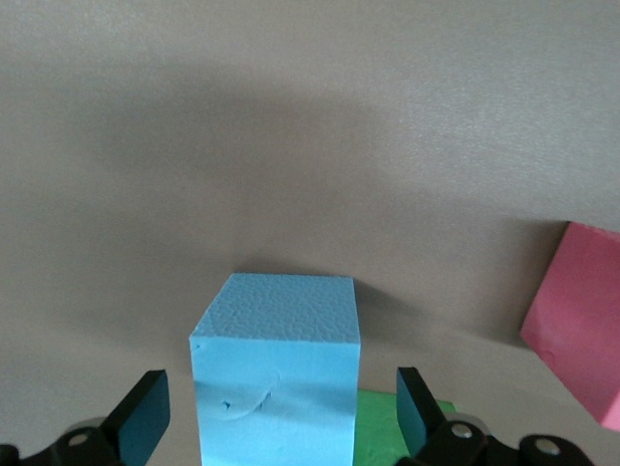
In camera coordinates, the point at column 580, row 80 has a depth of 0.155 m.
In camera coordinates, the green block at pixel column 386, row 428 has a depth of 0.183 m.
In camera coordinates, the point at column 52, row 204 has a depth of 0.185 m.
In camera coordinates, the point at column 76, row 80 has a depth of 0.168 m.
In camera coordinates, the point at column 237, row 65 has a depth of 0.162 m.
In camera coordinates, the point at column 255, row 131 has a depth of 0.169 m.
